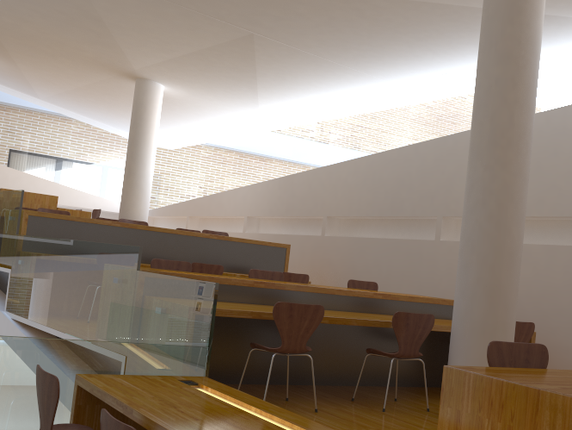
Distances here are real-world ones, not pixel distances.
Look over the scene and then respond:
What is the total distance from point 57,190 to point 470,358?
11.4 meters

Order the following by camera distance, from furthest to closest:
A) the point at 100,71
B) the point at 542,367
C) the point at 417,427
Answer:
the point at 100,71
the point at 417,427
the point at 542,367

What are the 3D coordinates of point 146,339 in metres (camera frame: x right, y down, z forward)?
(-0.93, 0.83, 5.09)

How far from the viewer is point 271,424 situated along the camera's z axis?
3.27 m

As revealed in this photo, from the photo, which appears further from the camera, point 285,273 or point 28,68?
point 28,68

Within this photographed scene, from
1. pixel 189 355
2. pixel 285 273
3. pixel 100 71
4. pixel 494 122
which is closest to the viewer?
pixel 189 355

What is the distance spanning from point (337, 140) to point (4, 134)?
24.2ft

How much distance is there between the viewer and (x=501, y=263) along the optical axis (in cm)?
511

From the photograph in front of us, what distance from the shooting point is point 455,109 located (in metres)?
8.44

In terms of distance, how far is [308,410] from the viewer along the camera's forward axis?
16.3ft

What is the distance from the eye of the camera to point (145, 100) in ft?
37.2

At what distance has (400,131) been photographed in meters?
9.21

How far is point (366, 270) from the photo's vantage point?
9.21 m

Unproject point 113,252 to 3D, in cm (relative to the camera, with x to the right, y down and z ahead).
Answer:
(-128, 28, 570)

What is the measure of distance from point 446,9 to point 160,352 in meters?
4.15

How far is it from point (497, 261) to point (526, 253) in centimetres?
224

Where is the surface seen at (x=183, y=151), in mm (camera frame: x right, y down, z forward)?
(-1971, -1225, 14732)

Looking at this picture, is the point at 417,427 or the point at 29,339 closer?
the point at 29,339

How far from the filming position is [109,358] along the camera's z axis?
4.18 meters

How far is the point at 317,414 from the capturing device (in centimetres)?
484

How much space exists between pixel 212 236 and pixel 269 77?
236 cm

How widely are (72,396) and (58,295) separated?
257cm

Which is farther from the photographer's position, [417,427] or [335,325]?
[335,325]
